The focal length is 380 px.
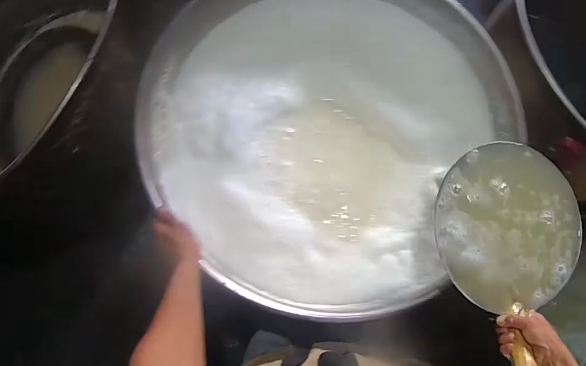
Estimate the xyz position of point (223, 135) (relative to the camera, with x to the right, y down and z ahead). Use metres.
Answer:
(-0.144, -0.095, 0.773)

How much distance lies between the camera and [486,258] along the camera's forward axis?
0.528m

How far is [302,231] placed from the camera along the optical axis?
29.08 inches

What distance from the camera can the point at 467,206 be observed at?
54.9 cm

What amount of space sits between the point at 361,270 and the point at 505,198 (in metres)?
0.301

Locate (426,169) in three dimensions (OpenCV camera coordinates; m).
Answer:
(0.278, -0.027, 0.764)

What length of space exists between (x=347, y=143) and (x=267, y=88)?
0.685 feet

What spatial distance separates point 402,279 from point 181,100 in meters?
0.572

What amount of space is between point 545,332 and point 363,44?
69.6 centimetres

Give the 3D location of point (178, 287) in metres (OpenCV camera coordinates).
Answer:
(-0.153, 0.134, 0.469)

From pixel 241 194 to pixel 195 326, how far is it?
1.185 ft

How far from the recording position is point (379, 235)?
0.732 meters

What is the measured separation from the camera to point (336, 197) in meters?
0.755

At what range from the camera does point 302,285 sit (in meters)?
0.697

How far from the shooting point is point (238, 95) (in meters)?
0.791

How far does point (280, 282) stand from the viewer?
698 mm

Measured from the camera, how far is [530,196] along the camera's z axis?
1.788 feet
